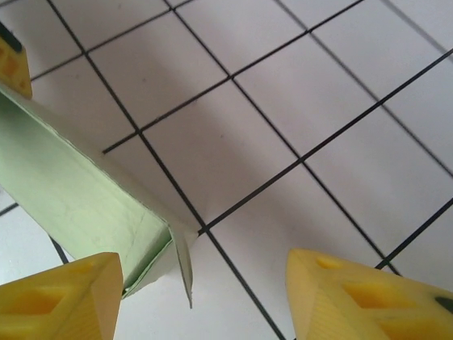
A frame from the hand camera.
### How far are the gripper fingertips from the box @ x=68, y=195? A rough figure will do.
3 in

